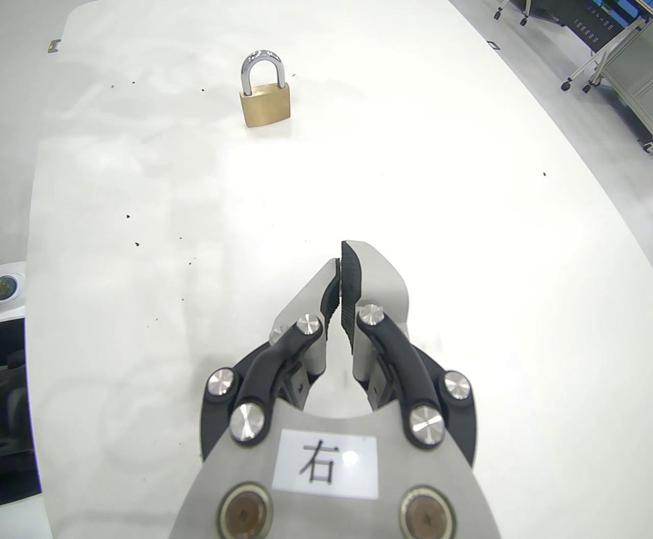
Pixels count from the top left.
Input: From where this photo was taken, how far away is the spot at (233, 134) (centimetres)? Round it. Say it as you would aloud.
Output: twenty-three centimetres
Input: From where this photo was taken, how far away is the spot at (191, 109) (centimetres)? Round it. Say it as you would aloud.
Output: twenty-three centimetres
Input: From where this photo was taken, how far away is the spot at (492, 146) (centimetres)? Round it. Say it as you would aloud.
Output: twenty-seven centimetres
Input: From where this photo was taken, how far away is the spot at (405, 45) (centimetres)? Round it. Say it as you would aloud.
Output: thirty-three centimetres
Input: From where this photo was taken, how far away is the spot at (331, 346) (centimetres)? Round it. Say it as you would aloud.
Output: seventeen centimetres
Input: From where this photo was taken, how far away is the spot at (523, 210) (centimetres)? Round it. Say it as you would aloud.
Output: twenty-four centimetres
